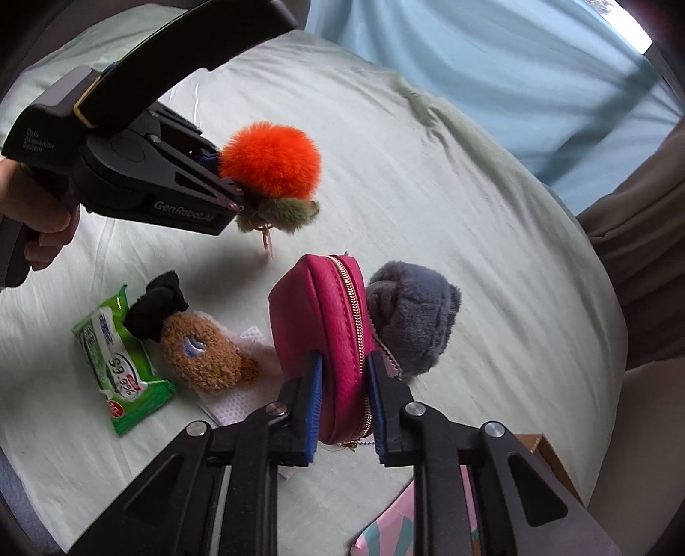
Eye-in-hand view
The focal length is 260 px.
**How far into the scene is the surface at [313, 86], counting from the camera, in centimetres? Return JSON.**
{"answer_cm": 34.8}

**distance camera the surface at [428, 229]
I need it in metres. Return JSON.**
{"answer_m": 0.283}

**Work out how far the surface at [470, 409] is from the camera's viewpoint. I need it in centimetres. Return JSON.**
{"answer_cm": 21.7}

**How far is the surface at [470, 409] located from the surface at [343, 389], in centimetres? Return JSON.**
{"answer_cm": 18.9}

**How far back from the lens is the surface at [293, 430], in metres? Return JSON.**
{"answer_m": 0.069}

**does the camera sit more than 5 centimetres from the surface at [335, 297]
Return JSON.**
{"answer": true}

